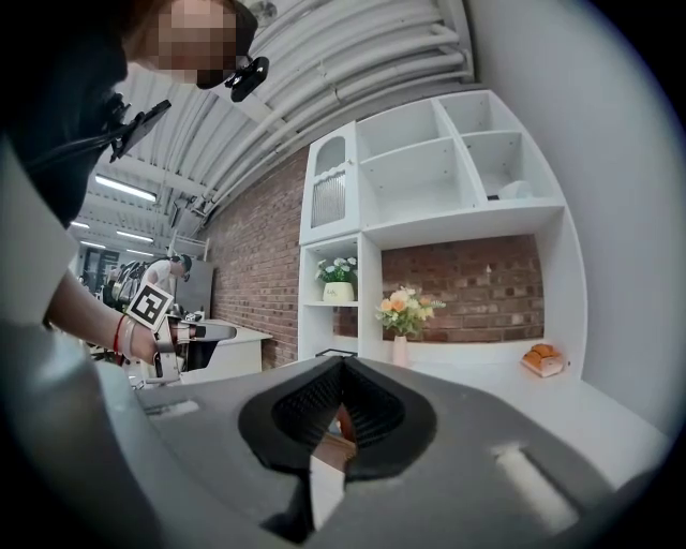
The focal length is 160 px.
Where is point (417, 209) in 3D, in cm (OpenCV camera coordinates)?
(34.2, -30.9, 68.9)

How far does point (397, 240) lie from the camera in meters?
0.637

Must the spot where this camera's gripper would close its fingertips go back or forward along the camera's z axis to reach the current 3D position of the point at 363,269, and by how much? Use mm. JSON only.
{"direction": "forward", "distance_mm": 444}

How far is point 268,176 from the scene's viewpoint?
5.359 ft

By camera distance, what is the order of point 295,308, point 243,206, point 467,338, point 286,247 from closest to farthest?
point 467,338
point 295,308
point 286,247
point 243,206

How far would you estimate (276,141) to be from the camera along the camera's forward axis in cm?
124.0

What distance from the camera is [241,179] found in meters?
1.677

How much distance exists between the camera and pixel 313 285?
71.5 cm

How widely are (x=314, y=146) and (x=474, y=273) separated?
1060 mm

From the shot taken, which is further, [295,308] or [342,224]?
[295,308]

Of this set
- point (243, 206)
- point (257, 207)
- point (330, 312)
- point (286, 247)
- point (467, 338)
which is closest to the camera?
point (467, 338)

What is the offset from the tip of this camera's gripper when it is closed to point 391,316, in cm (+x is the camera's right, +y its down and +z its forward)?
(15.9, 8.0, 39.3)

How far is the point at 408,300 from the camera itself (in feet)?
1.609

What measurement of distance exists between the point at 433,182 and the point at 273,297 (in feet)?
4.278

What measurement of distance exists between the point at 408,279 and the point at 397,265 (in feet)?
0.301

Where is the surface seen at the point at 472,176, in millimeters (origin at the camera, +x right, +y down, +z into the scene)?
(405, -315, 385)

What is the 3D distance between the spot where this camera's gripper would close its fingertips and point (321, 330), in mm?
669

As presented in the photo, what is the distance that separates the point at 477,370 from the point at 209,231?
393.0 cm

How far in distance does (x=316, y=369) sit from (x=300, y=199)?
1387mm

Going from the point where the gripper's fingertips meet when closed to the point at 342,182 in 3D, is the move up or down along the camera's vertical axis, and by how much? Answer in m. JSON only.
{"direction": "up", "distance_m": 0.444}

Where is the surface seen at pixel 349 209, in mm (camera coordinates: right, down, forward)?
(21, -246, 577)

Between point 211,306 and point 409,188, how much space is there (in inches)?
106.98

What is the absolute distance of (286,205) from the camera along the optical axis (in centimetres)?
132.7

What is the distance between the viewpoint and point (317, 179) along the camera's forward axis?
0.704 metres

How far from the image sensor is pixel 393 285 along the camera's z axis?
779mm

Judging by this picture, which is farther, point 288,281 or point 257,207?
point 257,207
